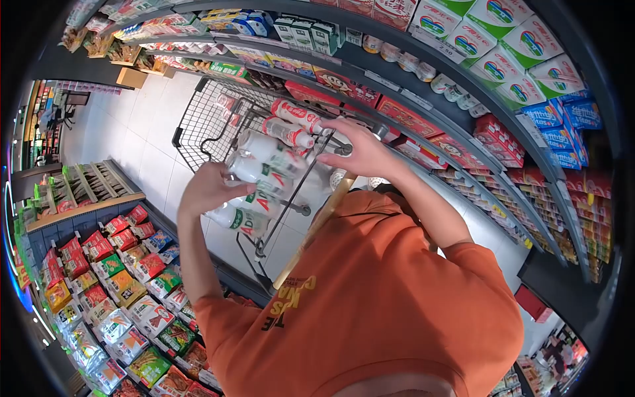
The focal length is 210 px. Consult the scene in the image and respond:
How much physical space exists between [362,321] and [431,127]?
28.05 inches

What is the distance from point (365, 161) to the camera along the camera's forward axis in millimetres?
319

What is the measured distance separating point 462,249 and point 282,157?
384 mm

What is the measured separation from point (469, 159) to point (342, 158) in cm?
71.2

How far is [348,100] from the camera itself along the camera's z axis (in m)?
0.835

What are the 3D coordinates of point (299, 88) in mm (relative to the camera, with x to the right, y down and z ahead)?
(-78, -572, 905)

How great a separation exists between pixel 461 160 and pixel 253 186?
0.874 m

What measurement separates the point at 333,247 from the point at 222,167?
24.3 centimetres

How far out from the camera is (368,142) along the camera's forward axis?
31.2 cm

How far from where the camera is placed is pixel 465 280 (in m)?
0.206

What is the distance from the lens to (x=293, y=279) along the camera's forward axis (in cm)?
32.8

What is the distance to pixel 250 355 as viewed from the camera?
0.625 feet

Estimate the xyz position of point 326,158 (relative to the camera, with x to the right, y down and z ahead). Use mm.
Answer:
(19, -74, 330)

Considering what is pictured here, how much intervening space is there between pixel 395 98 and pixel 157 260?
189.5cm

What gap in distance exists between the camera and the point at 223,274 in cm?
151.8

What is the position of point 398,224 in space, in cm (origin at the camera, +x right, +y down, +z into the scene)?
(17.3, 4.3, 39.6)

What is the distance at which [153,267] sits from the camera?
1165mm

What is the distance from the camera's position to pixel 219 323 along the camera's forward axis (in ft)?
0.847
